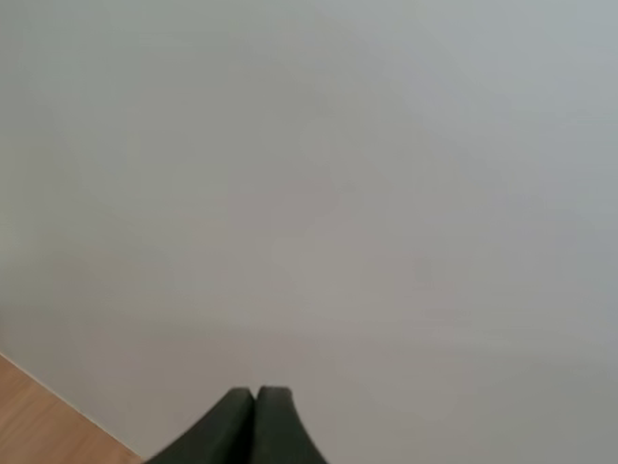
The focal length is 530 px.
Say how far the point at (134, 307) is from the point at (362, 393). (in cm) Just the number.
22.4
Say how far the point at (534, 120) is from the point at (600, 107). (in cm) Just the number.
3.4
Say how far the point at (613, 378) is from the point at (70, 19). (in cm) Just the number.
45.0
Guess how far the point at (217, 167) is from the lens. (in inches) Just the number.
15.3
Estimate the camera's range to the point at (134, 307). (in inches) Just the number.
19.3
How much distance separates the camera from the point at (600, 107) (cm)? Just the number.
28.5
